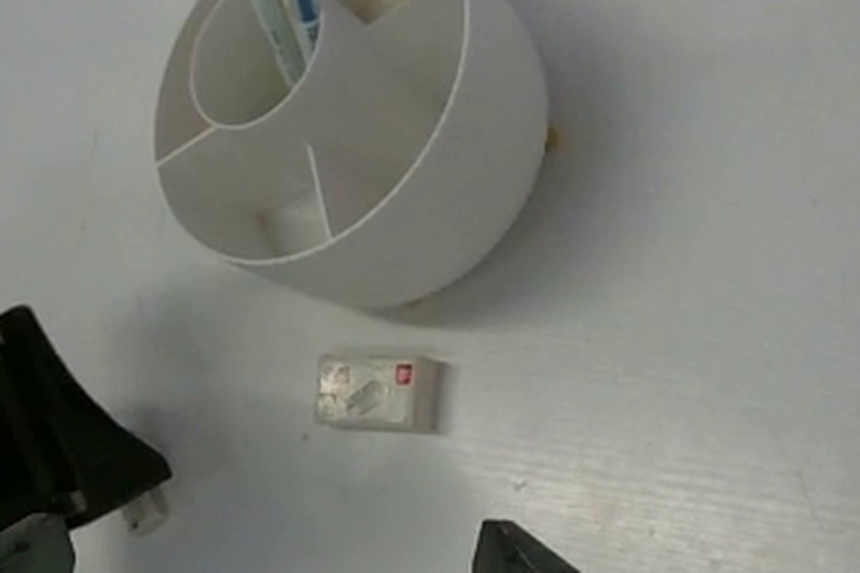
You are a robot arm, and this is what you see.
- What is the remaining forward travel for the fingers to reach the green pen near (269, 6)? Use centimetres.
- 27.2 centimetres
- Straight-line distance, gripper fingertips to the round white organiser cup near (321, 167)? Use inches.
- 9.9 inches
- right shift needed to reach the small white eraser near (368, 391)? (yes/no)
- Yes
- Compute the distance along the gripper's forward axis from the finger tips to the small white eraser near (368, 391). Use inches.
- 8.1 inches
